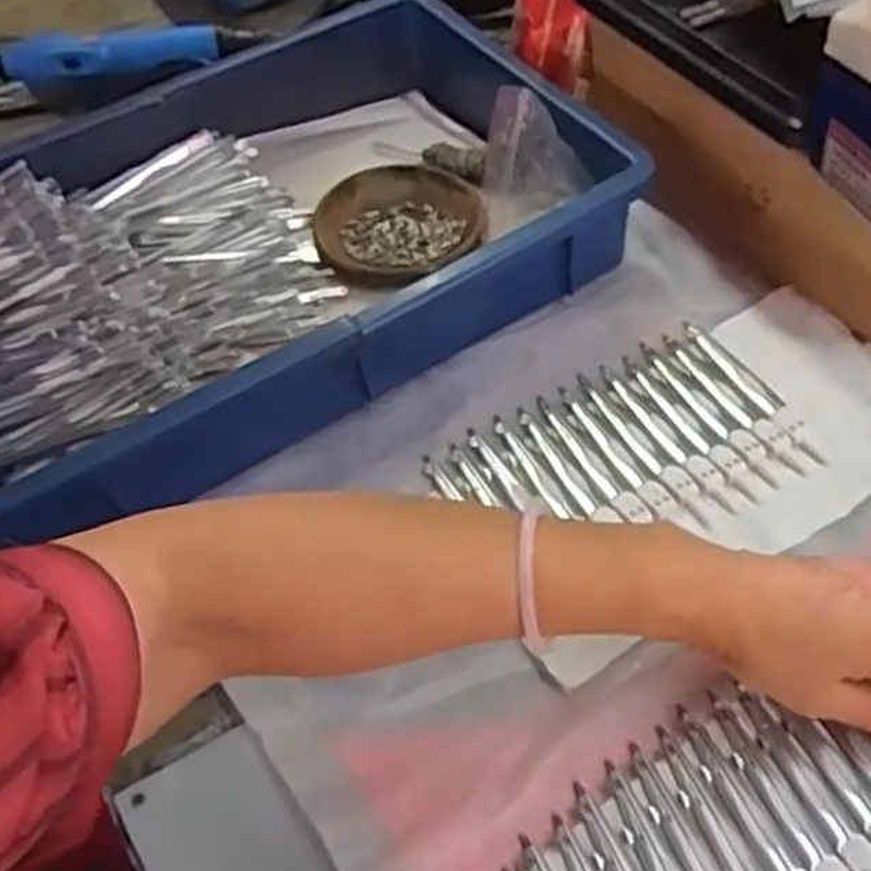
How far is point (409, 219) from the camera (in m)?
0.61
